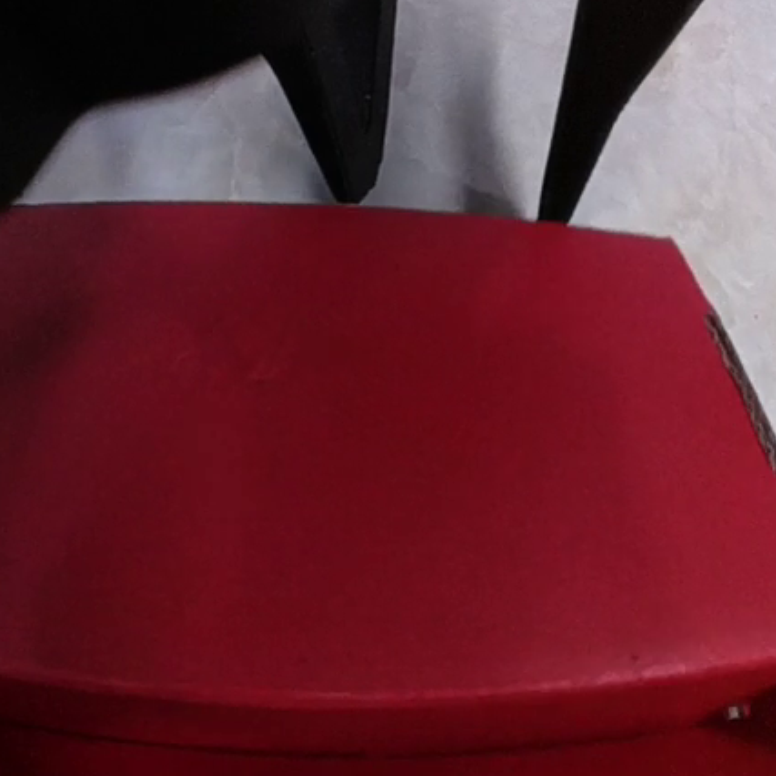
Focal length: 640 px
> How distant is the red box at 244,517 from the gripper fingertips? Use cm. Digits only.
4.9
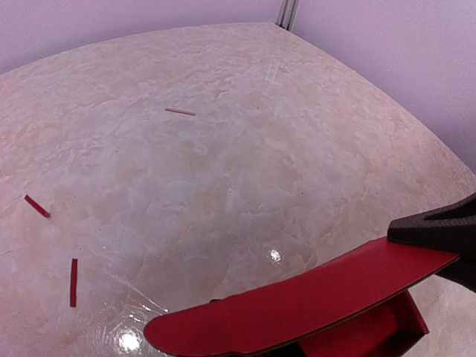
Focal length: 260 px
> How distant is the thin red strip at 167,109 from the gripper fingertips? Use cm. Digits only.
24.2
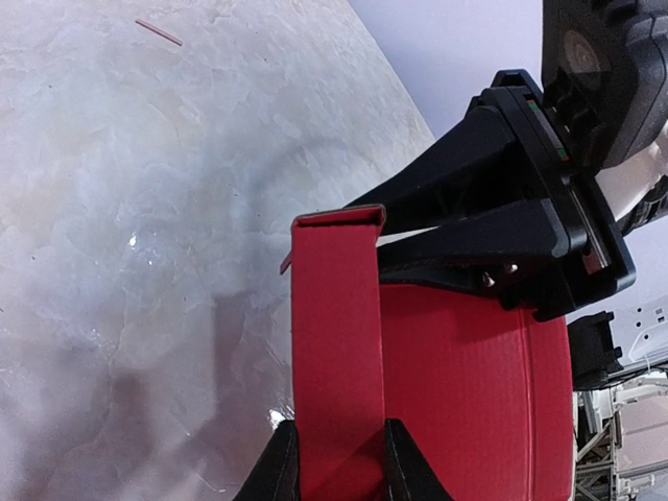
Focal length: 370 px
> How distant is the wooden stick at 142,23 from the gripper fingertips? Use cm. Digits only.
23.9
